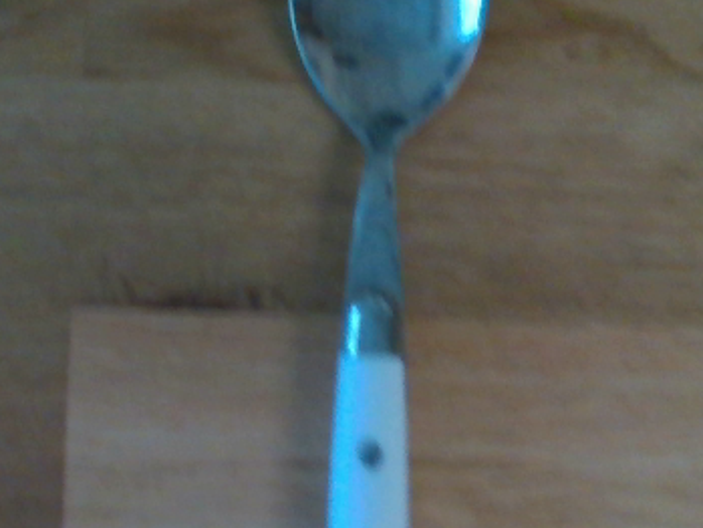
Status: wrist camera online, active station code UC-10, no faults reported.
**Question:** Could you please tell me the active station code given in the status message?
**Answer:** The active station code is UC-10.

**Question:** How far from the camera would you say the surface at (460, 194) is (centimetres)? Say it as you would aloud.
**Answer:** Twenty-seven centimetres.

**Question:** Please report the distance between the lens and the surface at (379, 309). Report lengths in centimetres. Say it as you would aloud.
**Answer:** Twenty-five centimetres.

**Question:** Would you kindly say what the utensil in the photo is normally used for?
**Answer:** It is normally used for eating, scooping or stirring food.

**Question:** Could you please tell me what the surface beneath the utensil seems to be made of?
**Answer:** The surface seems to be made of wood.

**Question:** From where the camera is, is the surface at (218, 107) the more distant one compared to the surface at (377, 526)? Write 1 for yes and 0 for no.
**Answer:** 1

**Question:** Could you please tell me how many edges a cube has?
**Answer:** Twelve edges

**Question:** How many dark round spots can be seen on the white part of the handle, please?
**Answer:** Just one

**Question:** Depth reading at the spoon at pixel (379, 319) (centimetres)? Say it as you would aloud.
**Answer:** Twenty-five centimetres.

